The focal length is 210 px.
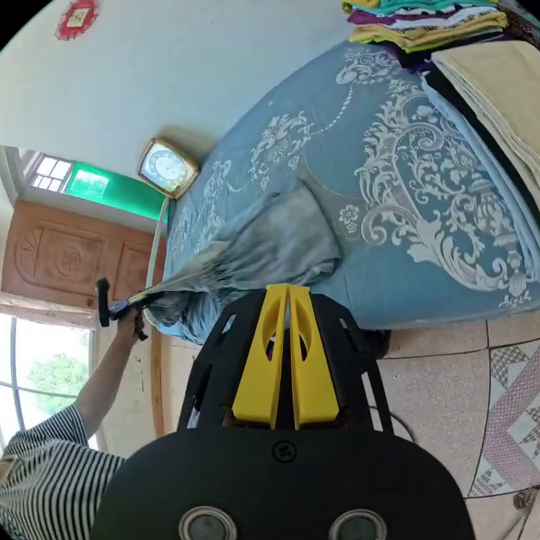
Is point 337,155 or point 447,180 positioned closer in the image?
point 447,180

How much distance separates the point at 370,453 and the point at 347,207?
399mm

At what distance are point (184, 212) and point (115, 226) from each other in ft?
5.35

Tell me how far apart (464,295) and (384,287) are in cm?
11.9

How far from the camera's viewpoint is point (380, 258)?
304mm

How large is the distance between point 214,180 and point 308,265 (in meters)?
0.80

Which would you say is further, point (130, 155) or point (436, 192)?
point (130, 155)

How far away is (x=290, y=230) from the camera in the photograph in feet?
1.52

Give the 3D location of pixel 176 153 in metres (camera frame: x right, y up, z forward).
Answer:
(-0.573, 0.724, 1.118)

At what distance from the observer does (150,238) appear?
241.8 centimetres

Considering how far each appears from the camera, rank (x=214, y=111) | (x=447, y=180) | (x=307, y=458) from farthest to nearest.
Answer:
(x=214, y=111) > (x=447, y=180) > (x=307, y=458)

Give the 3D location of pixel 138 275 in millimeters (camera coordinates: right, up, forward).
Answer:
(-1627, -36, 2292)

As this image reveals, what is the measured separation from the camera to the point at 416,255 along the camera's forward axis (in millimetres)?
259

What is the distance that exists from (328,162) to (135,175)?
1581 millimetres

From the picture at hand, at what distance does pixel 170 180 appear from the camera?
51.50 inches

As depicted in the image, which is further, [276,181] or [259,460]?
[276,181]

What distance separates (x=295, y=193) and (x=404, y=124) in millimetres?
289

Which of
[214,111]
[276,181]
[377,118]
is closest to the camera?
[377,118]

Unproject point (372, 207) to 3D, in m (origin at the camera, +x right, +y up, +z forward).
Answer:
(0.178, 0.113, 0.335)

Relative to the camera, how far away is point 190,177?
1253 mm

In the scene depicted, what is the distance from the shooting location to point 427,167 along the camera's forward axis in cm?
26.6

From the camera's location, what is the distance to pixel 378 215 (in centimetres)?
32.3

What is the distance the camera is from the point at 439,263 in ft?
0.76
